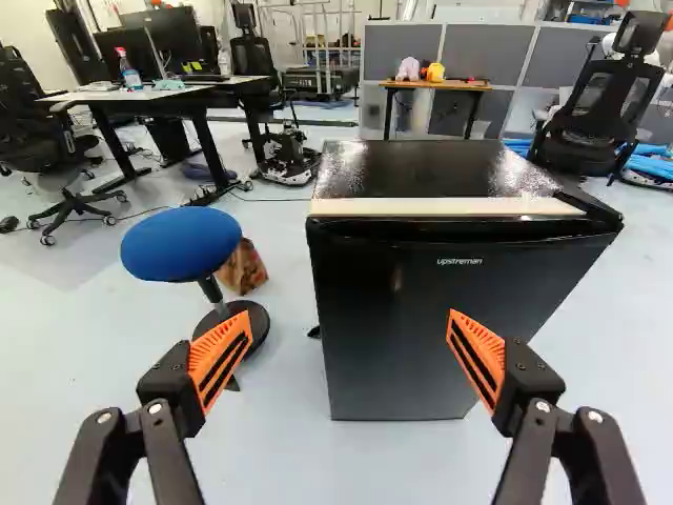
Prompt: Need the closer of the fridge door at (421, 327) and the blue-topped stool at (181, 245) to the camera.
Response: the fridge door

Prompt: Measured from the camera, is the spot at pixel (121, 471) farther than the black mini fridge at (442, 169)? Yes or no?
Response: no

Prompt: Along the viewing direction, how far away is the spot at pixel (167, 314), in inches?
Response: 47.5 inches

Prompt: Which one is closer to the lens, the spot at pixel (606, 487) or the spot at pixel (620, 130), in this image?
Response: the spot at pixel (606, 487)

